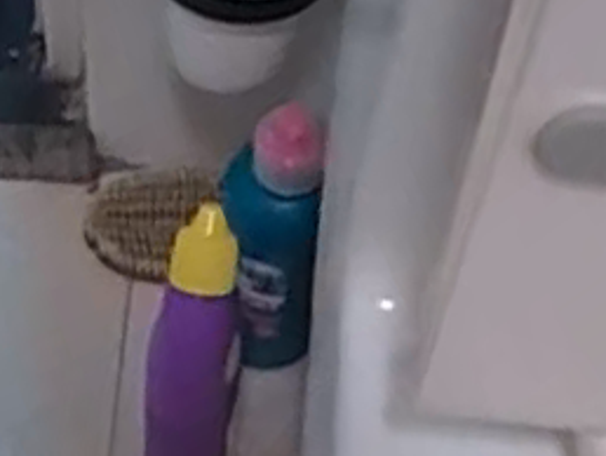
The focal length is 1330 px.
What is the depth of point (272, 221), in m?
0.722
